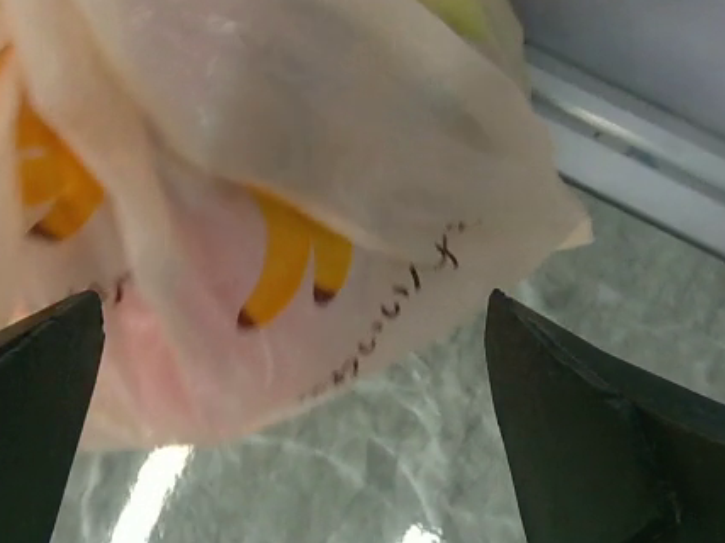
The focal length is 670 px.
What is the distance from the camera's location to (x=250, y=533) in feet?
0.964

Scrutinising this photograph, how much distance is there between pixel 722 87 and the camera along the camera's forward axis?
293mm

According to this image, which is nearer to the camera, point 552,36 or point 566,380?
point 566,380

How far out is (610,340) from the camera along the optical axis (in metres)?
0.295

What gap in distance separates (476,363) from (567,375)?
192 millimetres

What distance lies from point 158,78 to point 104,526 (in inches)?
8.45

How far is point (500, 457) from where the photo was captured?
11.64 inches

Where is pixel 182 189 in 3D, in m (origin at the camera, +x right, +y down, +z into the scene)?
(-0.048, -0.022, 0.175)

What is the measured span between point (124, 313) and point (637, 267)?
0.215 metres

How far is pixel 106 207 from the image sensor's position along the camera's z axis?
175 mm

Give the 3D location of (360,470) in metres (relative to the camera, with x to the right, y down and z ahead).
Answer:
(-0.001, 0.086, 0.294)

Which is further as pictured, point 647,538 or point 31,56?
point 31,56

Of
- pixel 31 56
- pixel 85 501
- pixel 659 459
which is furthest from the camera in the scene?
pixel 85 501

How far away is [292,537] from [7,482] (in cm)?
20.9

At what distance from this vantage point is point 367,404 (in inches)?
11.57

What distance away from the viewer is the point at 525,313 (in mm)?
136

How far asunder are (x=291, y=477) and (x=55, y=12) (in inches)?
8.21

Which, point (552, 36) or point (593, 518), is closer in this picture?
point (593, 518)

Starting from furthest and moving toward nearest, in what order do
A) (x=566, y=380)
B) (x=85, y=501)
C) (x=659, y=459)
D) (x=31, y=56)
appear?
(x=85, y=501), (x=31, y=56), (x=566, y=380), (x=659, y=459)

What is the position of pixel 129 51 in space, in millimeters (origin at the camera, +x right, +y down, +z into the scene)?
(-60, -57, 165)

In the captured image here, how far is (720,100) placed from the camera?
30.0cm

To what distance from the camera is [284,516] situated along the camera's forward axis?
0.965 feet

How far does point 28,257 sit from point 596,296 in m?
0.226
